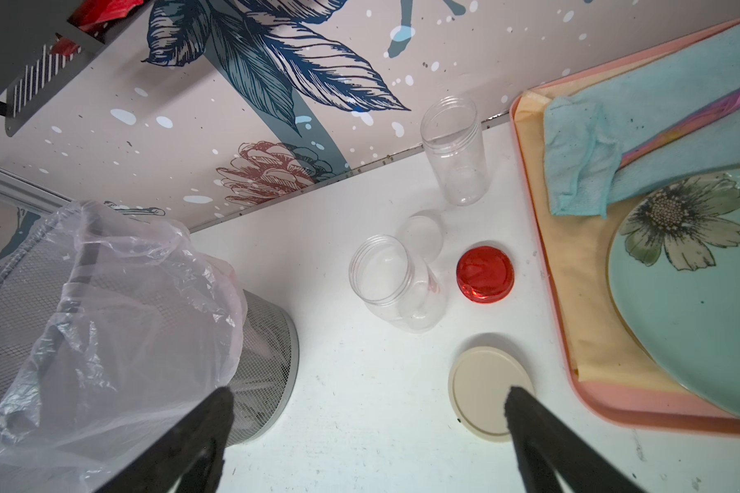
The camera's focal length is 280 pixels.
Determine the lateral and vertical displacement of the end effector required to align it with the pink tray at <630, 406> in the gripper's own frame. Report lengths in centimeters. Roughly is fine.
Jog 22cm to the right and 13cm down.
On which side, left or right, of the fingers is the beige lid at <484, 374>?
I'm going with right.
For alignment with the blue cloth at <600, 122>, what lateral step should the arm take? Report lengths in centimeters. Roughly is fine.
26cm to the right, approximately.
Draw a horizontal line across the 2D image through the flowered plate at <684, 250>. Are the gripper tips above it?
No.
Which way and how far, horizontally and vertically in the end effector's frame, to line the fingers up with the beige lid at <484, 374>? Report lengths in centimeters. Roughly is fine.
It's 12cm to the right and 15cm down.
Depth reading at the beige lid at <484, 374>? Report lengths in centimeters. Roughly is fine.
Estimated at 28cm.
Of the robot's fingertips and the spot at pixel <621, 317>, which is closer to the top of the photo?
The spot at pixel <621, 317> is closer to the top edge than the robot's fingertips.
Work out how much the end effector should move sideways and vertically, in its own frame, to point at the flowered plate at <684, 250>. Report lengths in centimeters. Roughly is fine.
Go 29cm to the right and 3cm down.
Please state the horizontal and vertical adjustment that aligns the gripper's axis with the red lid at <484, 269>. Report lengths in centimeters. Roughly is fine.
It's 14cm to the right and 8cm down in the gripper's frame.
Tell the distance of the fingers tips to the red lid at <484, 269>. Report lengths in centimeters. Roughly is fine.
Roughly 27cm.
